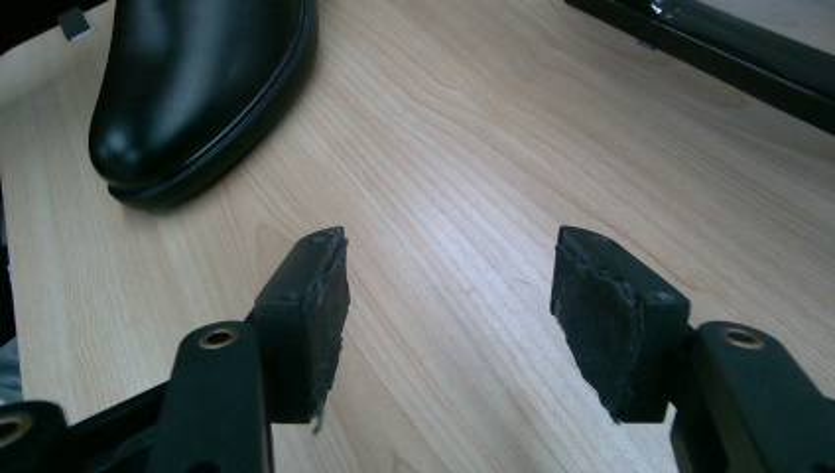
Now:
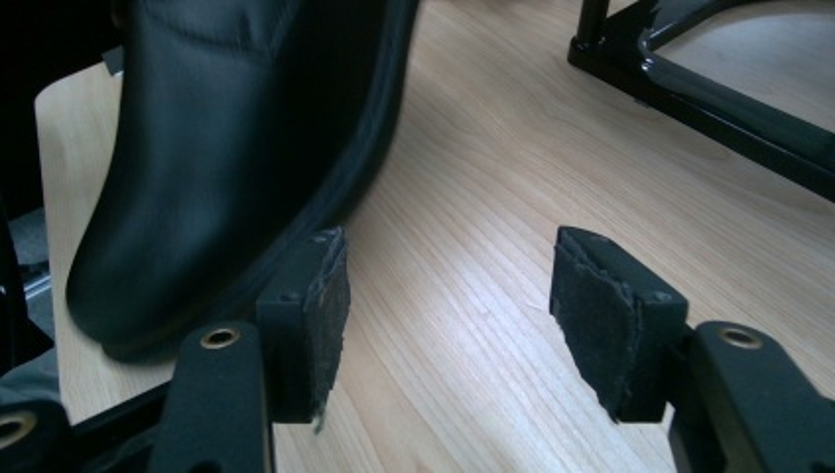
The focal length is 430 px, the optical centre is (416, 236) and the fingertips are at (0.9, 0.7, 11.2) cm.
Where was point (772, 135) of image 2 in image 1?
[797, 74]
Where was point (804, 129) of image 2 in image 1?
[832, 65]
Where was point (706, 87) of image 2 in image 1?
[720, 22]
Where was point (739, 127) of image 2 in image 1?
[758, 67]
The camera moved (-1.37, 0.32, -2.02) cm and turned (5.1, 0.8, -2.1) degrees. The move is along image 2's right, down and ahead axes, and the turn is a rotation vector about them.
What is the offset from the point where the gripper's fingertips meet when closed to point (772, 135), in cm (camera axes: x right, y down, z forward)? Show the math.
In image 1: (797, 74)
Lens distortion: small
Corrected for the turn = (797, 74) rotated by (-5.1, -0.8, 2.1) degrees = (781, 131)
Parallax in x = 781 - 772 = 9 px, too small to triangulate
Depth by eye ~ 22.0 cm
Right of the camera ~ 18.5 cm
Down from the camera ~ -5.2 cm
From the fingertips = (right, down, depth) - fingertips = (18.5, -5.2, 22.0) - (0.9, 0.7, 11.2) = (17.6, -5.9, 10.8) cm
Would closing now pinch that exact spot? no
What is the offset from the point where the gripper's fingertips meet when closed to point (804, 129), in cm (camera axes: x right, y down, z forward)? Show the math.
In image 1: (832, 65)
Lens distortion: small, but the point shifts too little to triangulate reliably
Depth by eye ~ 21.9 cm
Right of the camera ~ 20.0 cm
Down from the camera ~ -5.5 cm
From the fingertips = (right, down, depth) - fingertips = (20.0, -5.5, 21.9) - (0.9, 0.7, 11.2) = (19.1, -6.2, 10.7) cm
Would closing now pinch that exact spot? no
